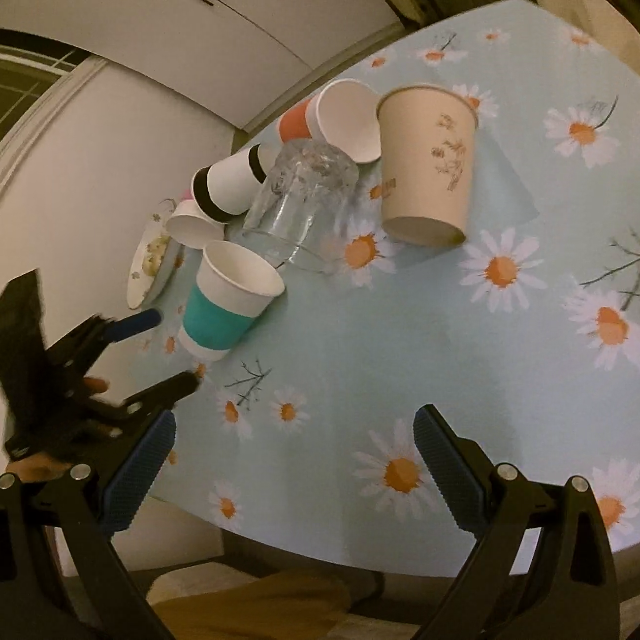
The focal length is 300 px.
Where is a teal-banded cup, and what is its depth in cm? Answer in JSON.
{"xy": [223, 278], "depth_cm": 21.8}
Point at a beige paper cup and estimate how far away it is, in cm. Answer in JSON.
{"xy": [428, 125], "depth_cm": 12.5}
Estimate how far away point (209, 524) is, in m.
0.73
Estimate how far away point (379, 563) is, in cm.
14.7
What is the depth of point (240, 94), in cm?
112.4
